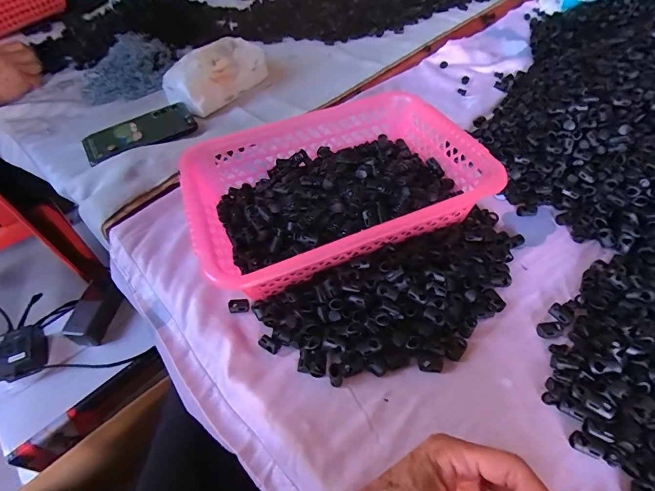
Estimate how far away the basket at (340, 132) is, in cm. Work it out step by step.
Opposite edges: (195, 255), (480, 142)
True size ≈ 34.7 cm
Size in pixels = √((480 − 195)² + (255 − 142)²) = 307 px
Focal length ≈ 370 px
Depth = focal length × true size / size in pixels = 370 × 34.7 / 307 = 41.8 cm
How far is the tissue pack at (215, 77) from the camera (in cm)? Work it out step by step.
Opposite edges: (169, 102), (260, 48)
True size ≈ 18.0 cm
Size in pixels = √((260 − 169)² + (102 − 48)²) = 106 px
Depth = focal length × true size / size in pixels = 370 × 18.0 / 106 = 62.8 cm
